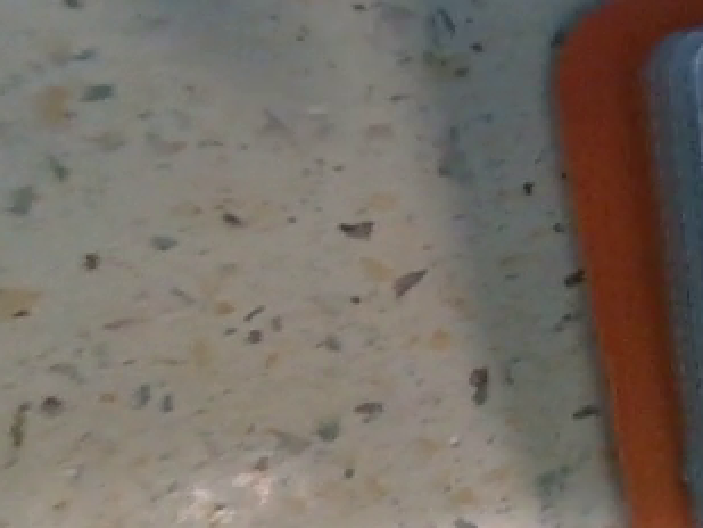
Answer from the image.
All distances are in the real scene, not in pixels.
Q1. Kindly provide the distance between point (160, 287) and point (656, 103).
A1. 2.0 inches

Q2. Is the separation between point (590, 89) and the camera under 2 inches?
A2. no

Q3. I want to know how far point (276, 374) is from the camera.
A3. 3.7 inches

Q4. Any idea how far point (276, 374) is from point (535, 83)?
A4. 1.5 inches

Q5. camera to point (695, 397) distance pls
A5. 3.7 inches

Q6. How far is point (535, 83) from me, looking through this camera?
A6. 3.4 inches

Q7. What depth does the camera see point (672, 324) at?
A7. 3.7 inches

